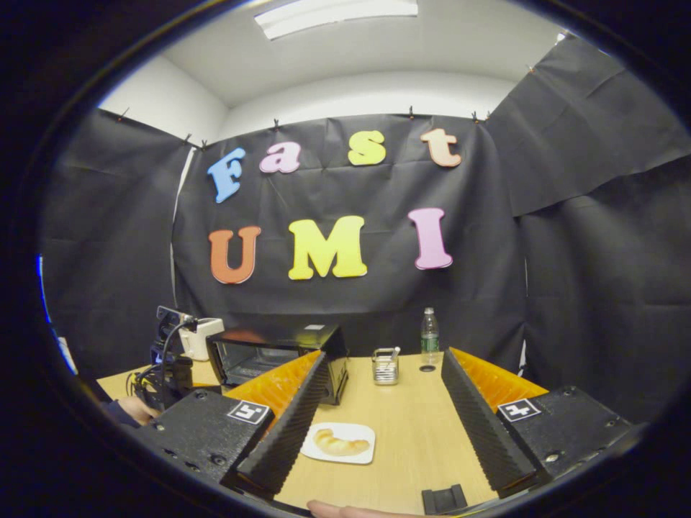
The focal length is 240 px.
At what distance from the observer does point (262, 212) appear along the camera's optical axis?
111.3 cm

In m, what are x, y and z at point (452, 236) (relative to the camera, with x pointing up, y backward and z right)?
(0.114, -0.918, 0.458)

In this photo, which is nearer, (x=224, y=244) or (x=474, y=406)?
(x=474, y=406)

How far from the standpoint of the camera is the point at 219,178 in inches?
47.89

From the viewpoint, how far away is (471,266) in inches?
34.82

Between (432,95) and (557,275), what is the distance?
199.1 cm

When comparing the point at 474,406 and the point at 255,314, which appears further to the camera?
the point at 255,314

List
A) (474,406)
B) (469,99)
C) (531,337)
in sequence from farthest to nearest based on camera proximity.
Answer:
(469,99) → (531,337) → (474,406)

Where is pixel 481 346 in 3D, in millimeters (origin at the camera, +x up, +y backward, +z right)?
(-431, -797, 566)

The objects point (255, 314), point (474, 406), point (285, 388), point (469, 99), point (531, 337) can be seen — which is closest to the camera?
point (474, 406)

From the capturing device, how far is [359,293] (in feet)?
3.145

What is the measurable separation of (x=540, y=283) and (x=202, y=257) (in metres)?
1.655

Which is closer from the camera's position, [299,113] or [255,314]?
[255,314]

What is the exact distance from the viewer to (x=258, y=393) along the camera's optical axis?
92 mm

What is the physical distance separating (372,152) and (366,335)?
1.034 m

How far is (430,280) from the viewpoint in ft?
2.992

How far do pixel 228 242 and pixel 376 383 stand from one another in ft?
3.355

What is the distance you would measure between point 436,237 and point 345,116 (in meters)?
1.025

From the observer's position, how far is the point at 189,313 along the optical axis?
1.106 m

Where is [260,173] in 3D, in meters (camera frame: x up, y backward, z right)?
(0.550, -1.176, -0.505)

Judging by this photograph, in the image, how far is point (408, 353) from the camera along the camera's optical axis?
2.866 ft

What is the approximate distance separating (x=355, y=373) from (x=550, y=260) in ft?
2.787

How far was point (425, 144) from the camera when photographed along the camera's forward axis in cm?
105.8
